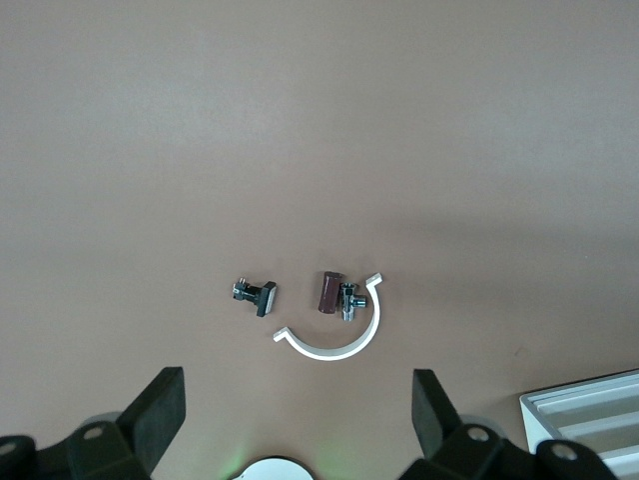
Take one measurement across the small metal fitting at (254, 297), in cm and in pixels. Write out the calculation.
Real size ~ 6.6 cm
Edges: (233, 295), (273, 299)
Size in the image = sqrt((273 - 233)**2 + (299 - 295)**2) = 40 px
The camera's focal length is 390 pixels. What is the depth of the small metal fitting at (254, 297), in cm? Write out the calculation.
Distance = focal length * real size / size in the image = 390 * 6.6 / 40 = 64.3 cm
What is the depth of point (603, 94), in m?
0.551
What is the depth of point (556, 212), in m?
0.588
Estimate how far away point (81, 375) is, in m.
0.664
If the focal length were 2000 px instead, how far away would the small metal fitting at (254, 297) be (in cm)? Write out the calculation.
Distance = focal length * real size / size in the image = 2000 * 6.6 / 40 = 330.0 cm
